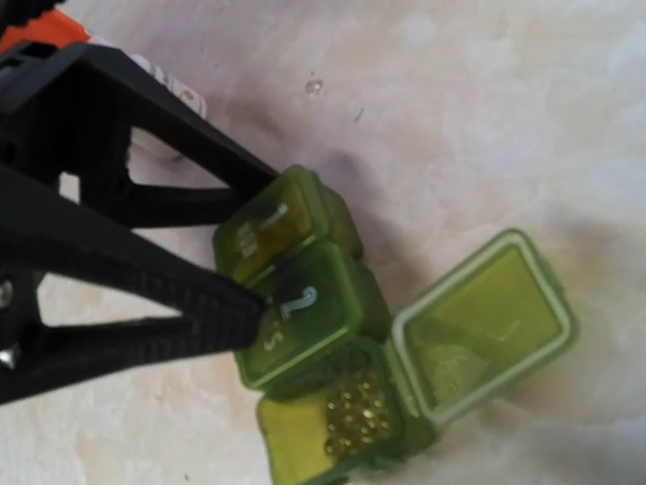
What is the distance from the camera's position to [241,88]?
0.802 feet

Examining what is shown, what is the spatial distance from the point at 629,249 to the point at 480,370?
0.157 ft

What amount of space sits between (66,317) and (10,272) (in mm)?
167

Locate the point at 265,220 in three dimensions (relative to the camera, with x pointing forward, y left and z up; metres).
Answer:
(0.167, 0.017, 0.006)

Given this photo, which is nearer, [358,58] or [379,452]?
[379,452]

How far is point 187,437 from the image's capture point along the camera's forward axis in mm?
191

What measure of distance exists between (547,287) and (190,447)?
136mm

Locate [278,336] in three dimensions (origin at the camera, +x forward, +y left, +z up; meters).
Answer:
(0.147, 0.011, -0.025)

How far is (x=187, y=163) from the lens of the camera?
250 millimetres

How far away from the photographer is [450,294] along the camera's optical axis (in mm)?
123

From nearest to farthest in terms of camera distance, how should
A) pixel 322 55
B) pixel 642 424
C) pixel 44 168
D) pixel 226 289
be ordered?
1. pixel 642 424
2. pixel 226 289
3. pixel 44 168
4. pixel 322 55

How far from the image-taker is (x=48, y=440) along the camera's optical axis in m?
0.247

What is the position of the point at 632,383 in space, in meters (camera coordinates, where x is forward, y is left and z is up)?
(0.114, -0.068, -0.031)

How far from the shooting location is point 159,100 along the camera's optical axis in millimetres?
177

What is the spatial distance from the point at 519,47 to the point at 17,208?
5.65 inches

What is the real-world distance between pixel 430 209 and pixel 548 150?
0.037 m

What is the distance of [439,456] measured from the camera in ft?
0.442

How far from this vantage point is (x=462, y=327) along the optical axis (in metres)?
0.119

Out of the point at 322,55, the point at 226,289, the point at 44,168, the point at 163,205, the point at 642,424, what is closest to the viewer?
the point at 642,424

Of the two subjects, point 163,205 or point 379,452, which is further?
point 163,205

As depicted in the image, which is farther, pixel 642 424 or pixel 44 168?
pixel 44 168

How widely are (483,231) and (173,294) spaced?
0.081 metres

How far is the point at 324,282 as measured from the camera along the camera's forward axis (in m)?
0.145
